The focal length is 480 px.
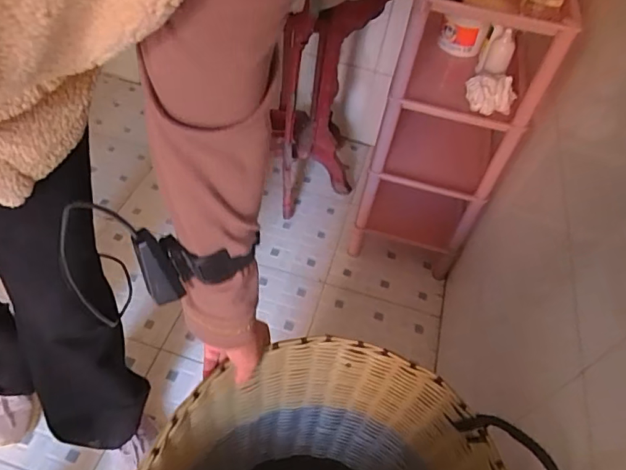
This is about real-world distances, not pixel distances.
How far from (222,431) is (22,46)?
53.1 centimetres

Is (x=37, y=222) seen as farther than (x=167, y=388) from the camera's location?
No

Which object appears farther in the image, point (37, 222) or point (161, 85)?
point (37, 222)

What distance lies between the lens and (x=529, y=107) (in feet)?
2.786

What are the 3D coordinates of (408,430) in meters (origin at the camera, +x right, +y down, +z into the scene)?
(0.132, 0.270, 0.663)

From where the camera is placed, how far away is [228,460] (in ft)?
2.284

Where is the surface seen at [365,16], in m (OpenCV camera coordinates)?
(0.114, -0.472, 1.037)

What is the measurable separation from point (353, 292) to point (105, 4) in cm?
104.1

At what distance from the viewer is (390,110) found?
3.102 ft

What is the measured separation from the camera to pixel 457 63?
1137mm

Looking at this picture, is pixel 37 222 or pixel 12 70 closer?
pixel 12 70

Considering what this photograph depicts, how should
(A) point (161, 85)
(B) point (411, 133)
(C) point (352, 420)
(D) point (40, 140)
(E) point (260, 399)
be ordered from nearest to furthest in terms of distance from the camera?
(A) point (161, 85)
(D) point (40, 140)
(E) point (260, 399)
(C) point (352, 420)
(B) point (411, 133)

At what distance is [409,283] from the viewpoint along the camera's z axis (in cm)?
125.6

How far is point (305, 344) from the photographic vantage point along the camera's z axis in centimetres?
59.4

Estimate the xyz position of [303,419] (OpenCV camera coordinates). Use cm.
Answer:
(-1.4, 27.8, 71.7)

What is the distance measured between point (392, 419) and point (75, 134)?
53.8 centimetres

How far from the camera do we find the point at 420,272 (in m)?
1.275

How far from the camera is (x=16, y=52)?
0.229 m

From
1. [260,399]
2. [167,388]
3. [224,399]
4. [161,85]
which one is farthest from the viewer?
[167,388]

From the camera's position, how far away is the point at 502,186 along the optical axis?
1.017 meters

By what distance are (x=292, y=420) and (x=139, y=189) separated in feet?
2.993

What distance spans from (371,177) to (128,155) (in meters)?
0.776

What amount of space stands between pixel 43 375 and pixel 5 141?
42.9 centimetres
